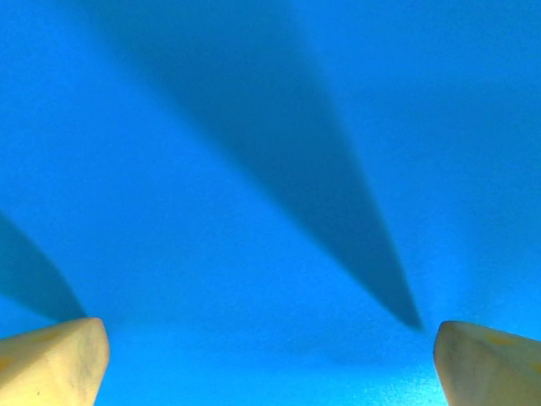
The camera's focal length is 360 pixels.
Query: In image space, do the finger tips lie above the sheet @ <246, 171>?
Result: no
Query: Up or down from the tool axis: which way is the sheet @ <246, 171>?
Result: up
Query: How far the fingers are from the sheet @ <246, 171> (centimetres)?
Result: 4.4
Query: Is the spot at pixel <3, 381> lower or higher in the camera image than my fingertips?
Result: lower
